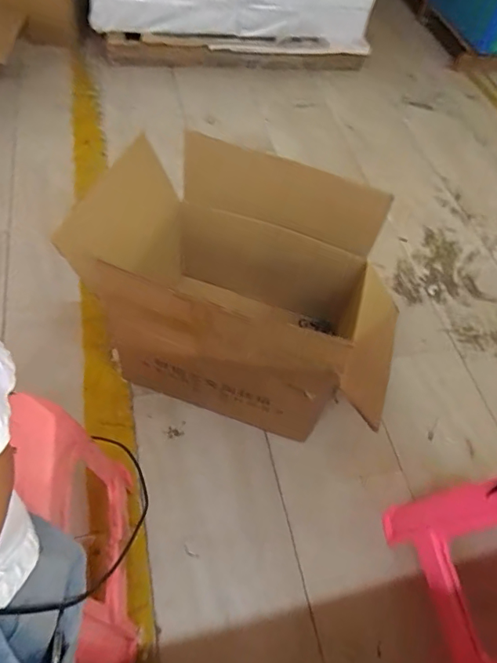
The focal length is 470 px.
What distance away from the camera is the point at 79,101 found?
1.877m

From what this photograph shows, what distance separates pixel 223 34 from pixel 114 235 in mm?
1245

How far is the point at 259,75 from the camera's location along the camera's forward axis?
201.3cm

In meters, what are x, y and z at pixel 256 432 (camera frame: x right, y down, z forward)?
(0.019, 0.235, 1.104)

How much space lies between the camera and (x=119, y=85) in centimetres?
187.0

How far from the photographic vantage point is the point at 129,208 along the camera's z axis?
1205mm

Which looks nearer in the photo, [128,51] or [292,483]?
[292,483]

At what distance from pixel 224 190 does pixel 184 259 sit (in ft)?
0.812

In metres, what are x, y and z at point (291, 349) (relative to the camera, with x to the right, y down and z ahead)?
(0.071, 0.030, 0.784)

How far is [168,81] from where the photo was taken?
1.964 metres

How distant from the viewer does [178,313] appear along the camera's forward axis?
2.662 feet

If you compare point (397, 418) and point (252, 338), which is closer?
point (252, 338)

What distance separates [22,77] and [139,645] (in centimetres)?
208.1

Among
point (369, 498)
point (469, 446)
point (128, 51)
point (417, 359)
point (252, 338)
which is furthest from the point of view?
point (128, 51)

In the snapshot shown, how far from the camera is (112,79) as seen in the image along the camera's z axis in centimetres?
189.8

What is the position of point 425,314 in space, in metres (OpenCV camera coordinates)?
(0.504, -0.048, 1.352)

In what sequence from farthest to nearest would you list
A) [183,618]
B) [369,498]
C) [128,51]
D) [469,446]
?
[128,51], [469,446], [369,498], [183,618]

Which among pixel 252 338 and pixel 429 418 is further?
pixel 429 418

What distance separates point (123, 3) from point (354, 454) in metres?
1.962

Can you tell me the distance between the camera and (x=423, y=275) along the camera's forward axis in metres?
1.437

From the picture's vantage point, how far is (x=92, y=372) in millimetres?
1180

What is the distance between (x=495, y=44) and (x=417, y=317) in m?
1.413

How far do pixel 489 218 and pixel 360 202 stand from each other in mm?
840
